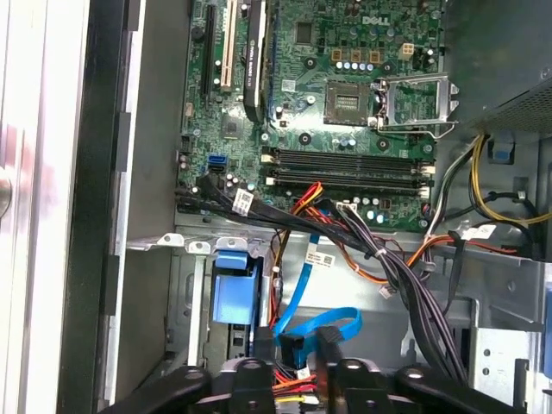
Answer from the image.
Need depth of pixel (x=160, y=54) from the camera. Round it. 26 centimetres, roughly.
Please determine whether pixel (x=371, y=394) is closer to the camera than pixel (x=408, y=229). Yes
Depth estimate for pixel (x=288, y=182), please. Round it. Estimated at 30 centimetres.
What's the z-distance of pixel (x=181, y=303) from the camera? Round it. About 34 centimetres from the camera.
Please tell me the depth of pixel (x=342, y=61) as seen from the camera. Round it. It's roughly 33 centimetres from the lens.
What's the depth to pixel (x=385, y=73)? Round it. Roughly 33 centimetres.
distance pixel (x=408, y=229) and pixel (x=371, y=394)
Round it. approx 26 centimetres
